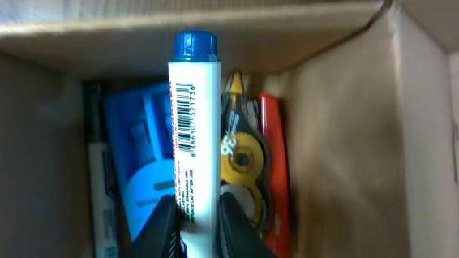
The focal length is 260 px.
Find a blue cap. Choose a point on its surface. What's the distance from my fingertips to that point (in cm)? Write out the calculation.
Where the fingertips would meet: at (199, 214), depth ≈ 9.5 cm
Blue cap: at (195, 41), depth ≈ 6.6 cm
Ahead = object depth - fingertip depth = 6.6 - 9.5 = -2.9 cm
Right of the fingertips ≈ -0.1 cm
Down from the fingertips ≈ -5.4 cm
Straight-line distance = √(ahead² + right² + down²) = √((-2.9)² + (-0.1)² + (-5.4)²) = 6.1 cm
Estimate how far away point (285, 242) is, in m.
0.15
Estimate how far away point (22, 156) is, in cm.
10.9
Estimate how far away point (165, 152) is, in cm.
15.3
